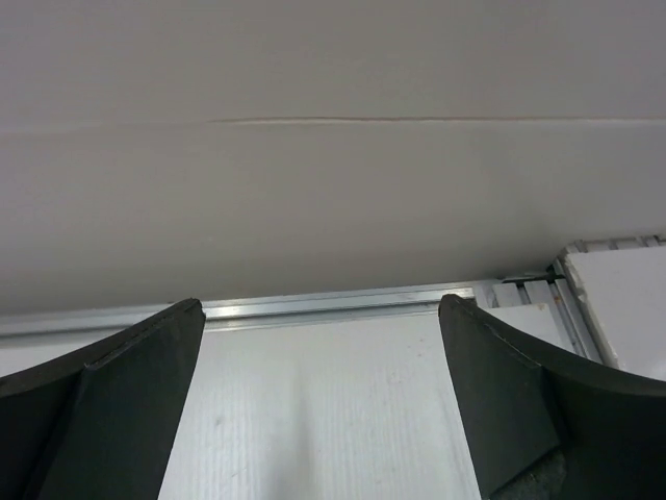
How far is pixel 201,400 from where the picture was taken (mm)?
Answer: About 288 mm.
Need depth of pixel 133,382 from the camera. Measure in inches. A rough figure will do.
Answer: About 4 in.
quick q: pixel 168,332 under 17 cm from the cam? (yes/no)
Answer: Yes.
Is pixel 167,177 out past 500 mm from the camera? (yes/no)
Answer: No.
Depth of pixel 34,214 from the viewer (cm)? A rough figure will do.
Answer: About 27 cm.
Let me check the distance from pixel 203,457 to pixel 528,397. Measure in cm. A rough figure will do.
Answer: About 25 cm.
